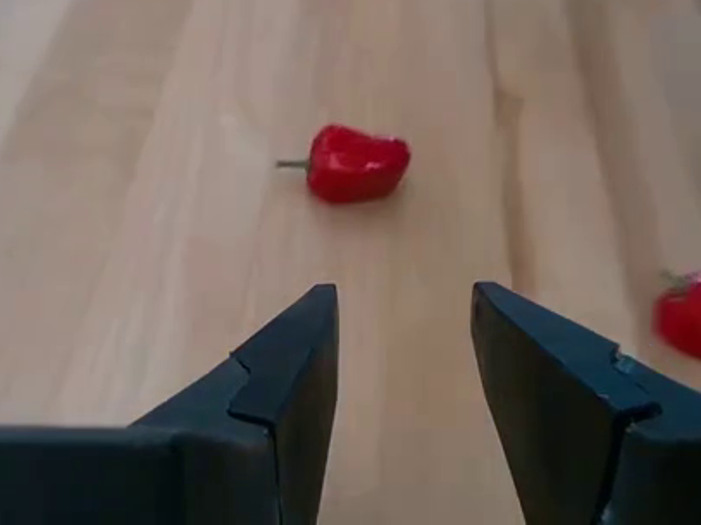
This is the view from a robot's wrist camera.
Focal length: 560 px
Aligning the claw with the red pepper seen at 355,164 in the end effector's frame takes 0.9 cm to the left and 0.8 cm up.
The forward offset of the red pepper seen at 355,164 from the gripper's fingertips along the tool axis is 9.2 cm.
